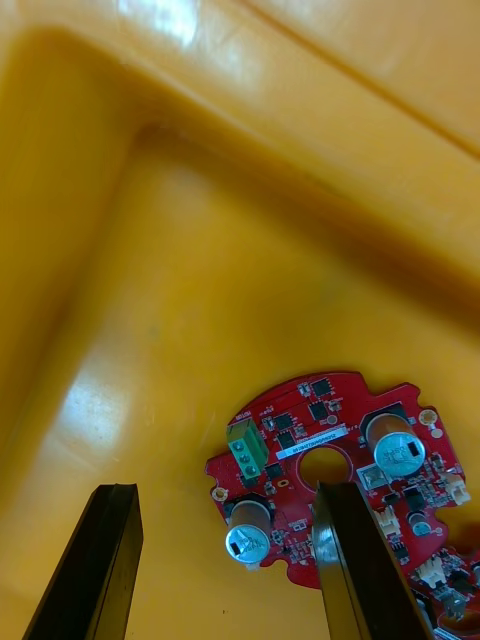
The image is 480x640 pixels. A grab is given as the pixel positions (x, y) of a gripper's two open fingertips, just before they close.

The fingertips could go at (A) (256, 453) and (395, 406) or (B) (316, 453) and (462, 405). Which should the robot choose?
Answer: B

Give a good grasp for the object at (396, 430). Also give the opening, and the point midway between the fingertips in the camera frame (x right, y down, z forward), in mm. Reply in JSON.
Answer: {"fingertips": [[339, 457], [440, 412]], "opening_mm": 39, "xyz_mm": [57, 45, 140]}

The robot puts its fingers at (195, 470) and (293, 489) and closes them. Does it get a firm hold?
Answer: No

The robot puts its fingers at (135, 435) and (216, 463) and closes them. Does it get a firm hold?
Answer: No

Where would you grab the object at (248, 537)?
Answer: [[201, 512], [297, 530]]

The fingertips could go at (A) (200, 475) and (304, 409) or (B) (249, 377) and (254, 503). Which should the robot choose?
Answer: A

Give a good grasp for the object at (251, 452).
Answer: [[212, 460], [285, 423]]

